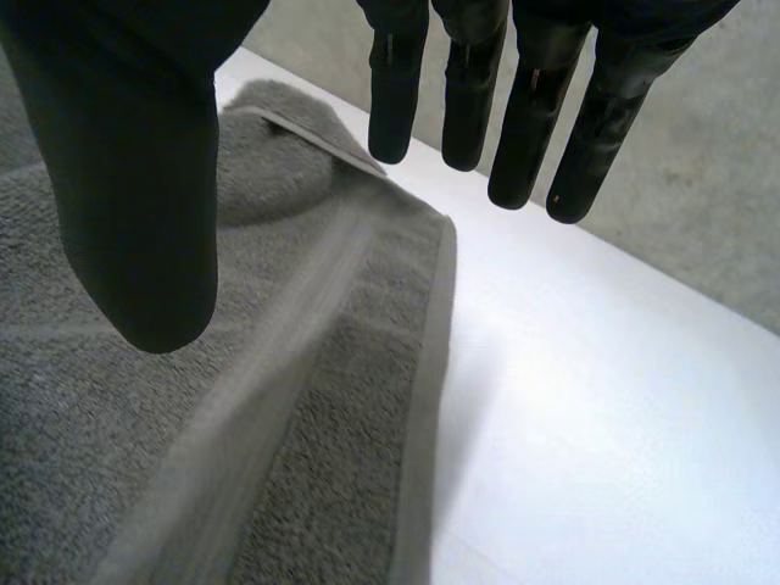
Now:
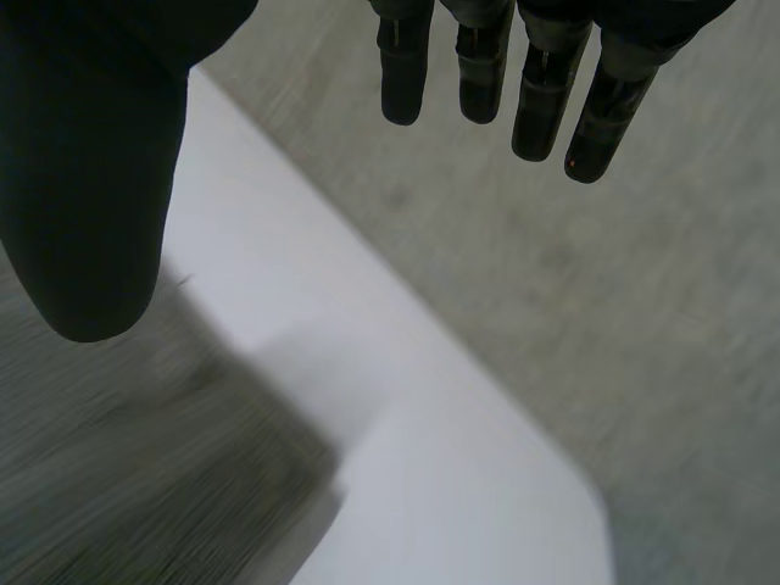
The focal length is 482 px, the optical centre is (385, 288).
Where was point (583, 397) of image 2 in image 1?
[750, 257]
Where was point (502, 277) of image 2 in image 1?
[636, 168]
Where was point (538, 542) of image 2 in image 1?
[754, 389]
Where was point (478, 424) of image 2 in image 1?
[656, 306]
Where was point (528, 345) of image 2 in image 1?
[679, 224]
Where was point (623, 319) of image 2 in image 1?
[776, 168]
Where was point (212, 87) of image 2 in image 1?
[316, 89]
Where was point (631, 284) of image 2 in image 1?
[777, 131]
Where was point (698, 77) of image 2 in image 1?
out of view
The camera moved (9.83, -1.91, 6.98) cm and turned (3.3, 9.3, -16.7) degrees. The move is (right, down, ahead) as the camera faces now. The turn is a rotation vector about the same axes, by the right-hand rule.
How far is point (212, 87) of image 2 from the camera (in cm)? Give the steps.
In image 1: (316, 89)
Lens distortion: small
Without the rotation = (316, 89) rotated by (-3.3, -9.3, 16.7) degrees = (295, 93)
Disparity in x = 295 - 212 = 83 px
Pixels from centre = 295 - 385 = -90 px
Depth = (focal length * move right - pixels from centre * move ahead) / disparity = (482 * 9.83 - (-90) * 6.98) / 83 = (4738.06 - (-628.2)) / 83 = 5366.26 / 83 = 64.7 cm
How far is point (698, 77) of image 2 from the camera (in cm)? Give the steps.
In image 1: out of view, so can't triangulate
Depth ~ 46.7 cm
